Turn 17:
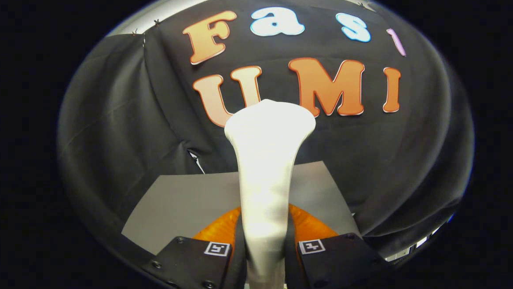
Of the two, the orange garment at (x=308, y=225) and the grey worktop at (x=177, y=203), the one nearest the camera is the orange garment.
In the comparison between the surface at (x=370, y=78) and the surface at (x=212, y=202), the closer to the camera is the surface at (x=212, y=202).
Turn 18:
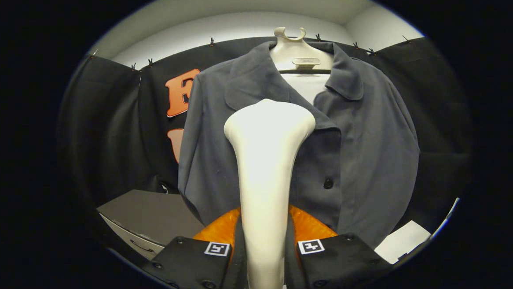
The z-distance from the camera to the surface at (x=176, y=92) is 30.6 inches.
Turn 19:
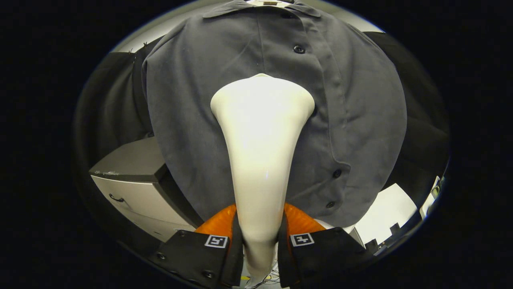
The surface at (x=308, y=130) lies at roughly 5.6 inches from the camera.
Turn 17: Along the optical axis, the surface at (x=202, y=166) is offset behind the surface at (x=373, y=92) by 13.6 inches.
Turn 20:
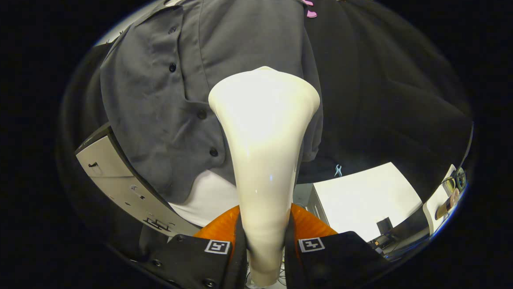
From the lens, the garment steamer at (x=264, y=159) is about 4.1 inches away.
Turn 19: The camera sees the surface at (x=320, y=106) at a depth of 5.3 inches.
